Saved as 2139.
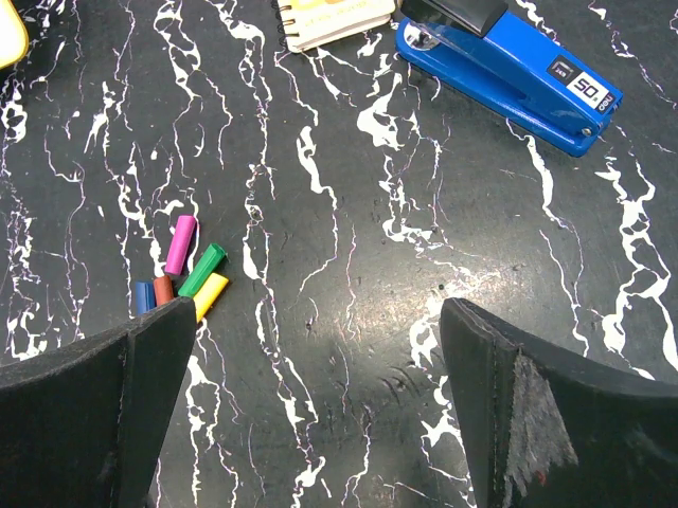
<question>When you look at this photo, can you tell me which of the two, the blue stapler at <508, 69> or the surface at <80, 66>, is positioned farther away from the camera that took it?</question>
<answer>surface at <80, 66></answer>
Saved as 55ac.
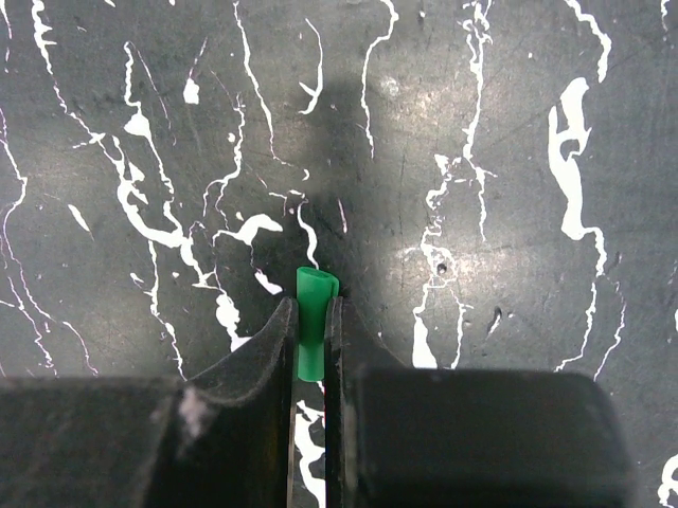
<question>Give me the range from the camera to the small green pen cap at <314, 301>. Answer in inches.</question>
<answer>5.6</answer>
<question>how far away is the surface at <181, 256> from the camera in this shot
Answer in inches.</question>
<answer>5.8</answer>
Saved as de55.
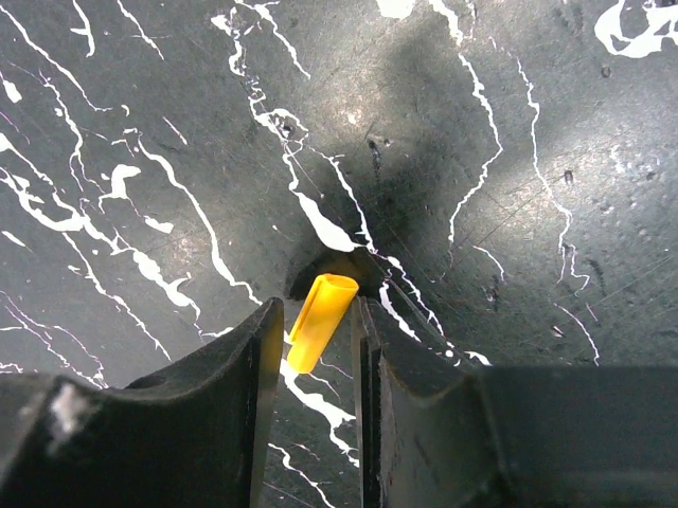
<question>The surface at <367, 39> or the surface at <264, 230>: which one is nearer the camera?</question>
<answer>surface at <367, 39></answer>
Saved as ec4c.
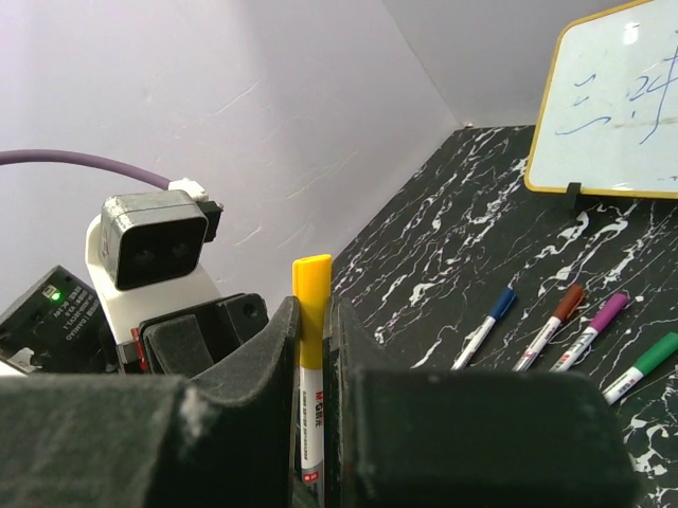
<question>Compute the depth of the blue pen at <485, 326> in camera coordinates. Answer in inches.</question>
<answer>17.7</answer>
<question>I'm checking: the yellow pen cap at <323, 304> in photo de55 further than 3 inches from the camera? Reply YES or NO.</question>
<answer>YES.</answer>
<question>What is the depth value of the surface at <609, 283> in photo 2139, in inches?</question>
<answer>9.4</answer>
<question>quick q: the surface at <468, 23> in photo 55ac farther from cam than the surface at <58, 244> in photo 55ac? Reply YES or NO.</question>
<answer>NO.</answer>
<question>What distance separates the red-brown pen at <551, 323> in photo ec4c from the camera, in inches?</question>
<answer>15.8</answer>
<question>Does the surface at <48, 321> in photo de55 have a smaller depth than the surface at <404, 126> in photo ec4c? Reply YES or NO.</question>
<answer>YES.</answer>
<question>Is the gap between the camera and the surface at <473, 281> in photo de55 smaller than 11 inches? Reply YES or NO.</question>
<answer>YES.</answer>
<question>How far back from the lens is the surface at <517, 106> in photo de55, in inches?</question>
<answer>4.7</answer>
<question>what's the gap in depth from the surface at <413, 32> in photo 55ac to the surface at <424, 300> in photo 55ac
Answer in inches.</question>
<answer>1.0</answer>
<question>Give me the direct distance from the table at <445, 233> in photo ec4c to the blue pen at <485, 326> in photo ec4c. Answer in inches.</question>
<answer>8.4</answer>
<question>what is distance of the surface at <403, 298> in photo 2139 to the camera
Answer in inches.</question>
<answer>10.2</answer>
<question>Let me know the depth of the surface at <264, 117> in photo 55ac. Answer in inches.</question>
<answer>5.3</answer>
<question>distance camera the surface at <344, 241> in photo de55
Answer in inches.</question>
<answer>5.7</answer>
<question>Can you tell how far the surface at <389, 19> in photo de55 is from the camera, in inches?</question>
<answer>4.6</answer>
